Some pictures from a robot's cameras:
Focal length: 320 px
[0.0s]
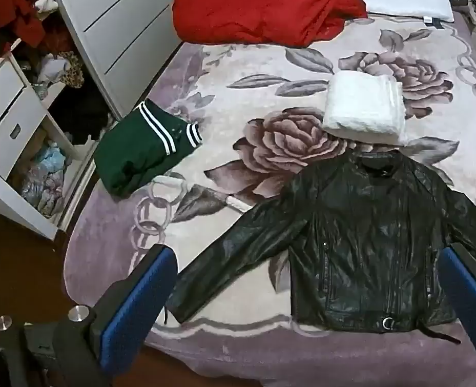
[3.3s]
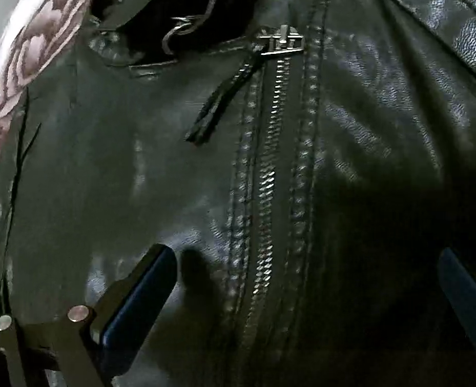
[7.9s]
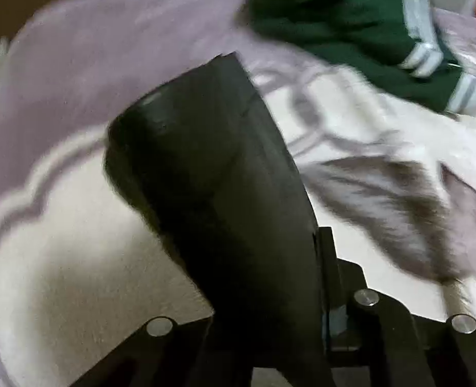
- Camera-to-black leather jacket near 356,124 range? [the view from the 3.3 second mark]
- 11.4cm
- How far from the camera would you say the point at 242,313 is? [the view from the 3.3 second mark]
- 12.2cm
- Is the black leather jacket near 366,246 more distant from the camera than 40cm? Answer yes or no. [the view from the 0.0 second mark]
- yes
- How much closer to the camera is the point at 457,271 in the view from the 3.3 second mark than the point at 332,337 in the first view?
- 52.1cm
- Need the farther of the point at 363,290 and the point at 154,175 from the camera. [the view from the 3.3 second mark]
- the point at 154,175
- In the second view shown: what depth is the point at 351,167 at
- 11.3cm
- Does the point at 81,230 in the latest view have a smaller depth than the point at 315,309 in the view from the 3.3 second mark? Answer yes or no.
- no
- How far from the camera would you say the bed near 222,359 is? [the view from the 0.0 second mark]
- 65.1cm
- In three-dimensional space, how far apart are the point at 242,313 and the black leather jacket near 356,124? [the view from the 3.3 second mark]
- 8.9cm
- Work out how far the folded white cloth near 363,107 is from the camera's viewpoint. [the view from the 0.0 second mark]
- 81.1cm
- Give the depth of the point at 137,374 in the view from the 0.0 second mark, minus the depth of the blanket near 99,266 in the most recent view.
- 80.2cm
